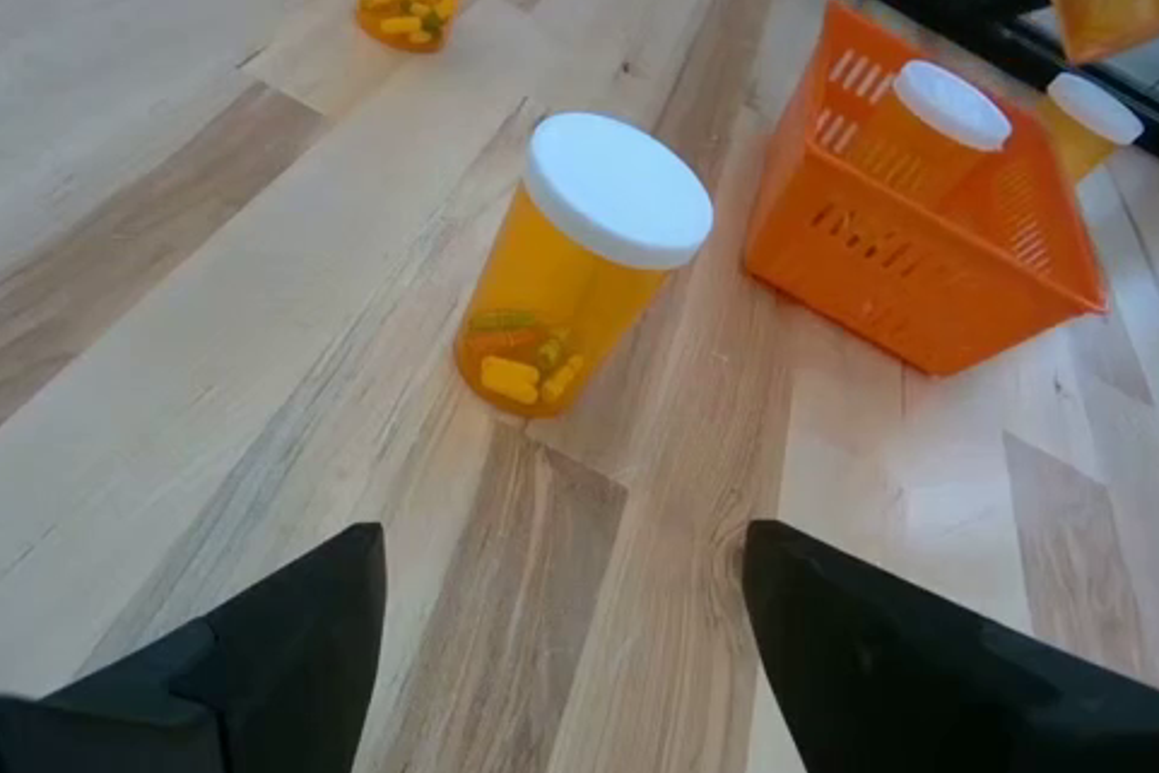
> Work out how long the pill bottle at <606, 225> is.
7.6cm
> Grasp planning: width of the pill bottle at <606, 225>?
3.9cm
